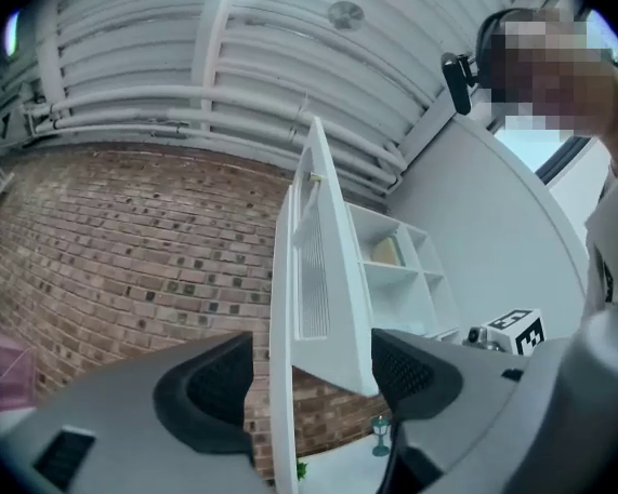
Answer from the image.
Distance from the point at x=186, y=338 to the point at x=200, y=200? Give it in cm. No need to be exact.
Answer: About 74 cm.
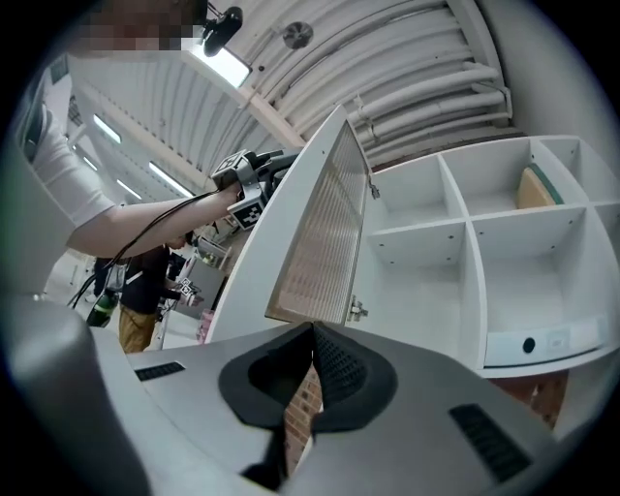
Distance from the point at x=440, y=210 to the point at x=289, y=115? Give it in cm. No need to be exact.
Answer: About 165 cm.
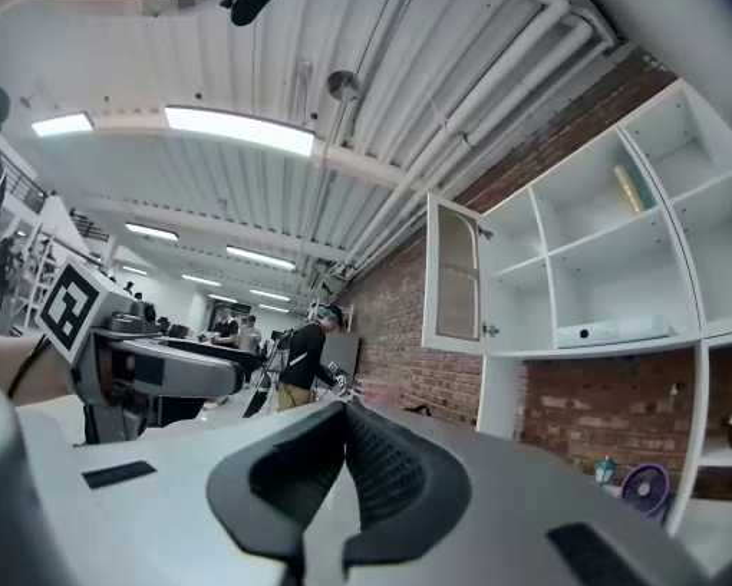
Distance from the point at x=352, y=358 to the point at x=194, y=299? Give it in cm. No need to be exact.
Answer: About 402 cm.
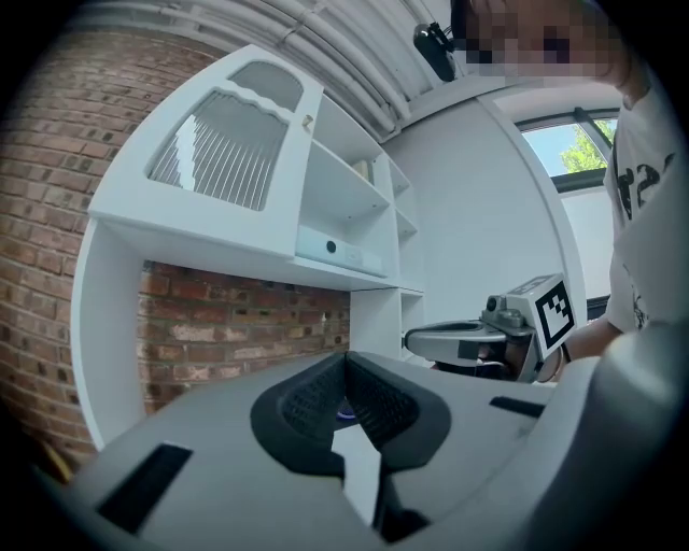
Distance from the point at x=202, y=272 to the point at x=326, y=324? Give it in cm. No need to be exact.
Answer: About 53 cm.
